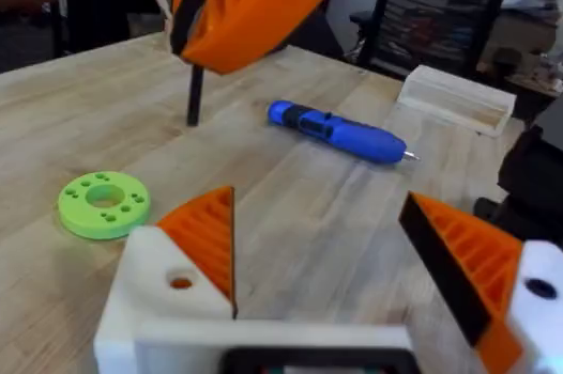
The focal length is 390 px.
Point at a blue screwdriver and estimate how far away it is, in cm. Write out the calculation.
Position in the image: (337, 130)
Edges: (268, 109), (411, 157)
Apparent size = √((411 − 268)² + (157 − 109)²) = 151 px
Physical size ≈ 22.1 cm
Distance = focal length × physical size / apparent size = 390 × 22.1 / 151 = 57.1 cm
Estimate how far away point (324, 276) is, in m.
0.371
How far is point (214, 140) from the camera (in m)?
0.542
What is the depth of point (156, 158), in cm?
48.7
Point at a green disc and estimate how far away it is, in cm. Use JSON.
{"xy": [105, 203], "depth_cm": 40.1}
